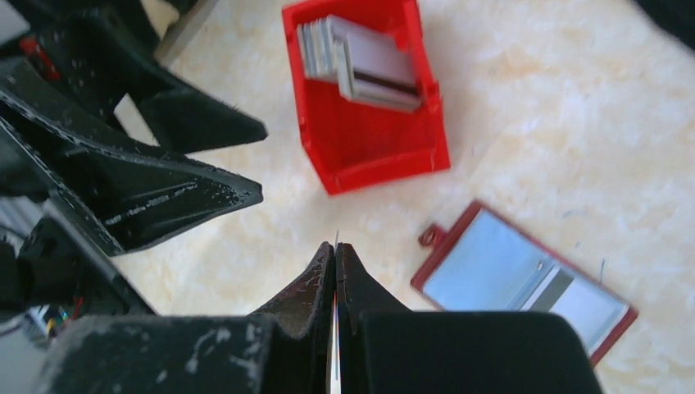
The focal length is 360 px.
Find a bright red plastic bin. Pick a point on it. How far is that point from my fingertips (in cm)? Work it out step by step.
Where the fingertips would meet: pixel (338, 248), depth ≈ 14.9 cm
Bright red plastic bin: pixel (372, 145), depth ≈ 37.4 cm
Forward = object depth − fingertip depth = 37.4 − 14.9 = 22.5 cm
Right of the fingertips ≈ 3.0 cm
Down from the fingertips ≈ -7.7 cm
Distance = √(forward² + right² + down²) = √(22.5² + 3.0² + (-7.7)²) = 24.0 cm
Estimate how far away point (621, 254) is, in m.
0.300
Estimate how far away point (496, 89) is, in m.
0.347
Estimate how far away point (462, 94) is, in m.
0.355
